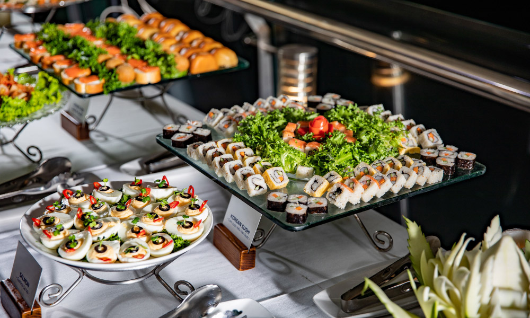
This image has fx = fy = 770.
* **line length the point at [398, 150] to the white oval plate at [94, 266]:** 53 cm.
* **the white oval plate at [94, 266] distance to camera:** 100 cm.
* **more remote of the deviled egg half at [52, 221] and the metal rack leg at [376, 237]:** The metal rack leg.
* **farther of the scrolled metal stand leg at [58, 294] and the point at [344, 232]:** The point at [344, 232].
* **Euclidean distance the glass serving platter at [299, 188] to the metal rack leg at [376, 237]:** 19 cm.
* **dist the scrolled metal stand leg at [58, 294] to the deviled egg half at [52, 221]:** 11 cm.
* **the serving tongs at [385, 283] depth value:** 107 cm.
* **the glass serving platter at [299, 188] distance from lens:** 116 cm.
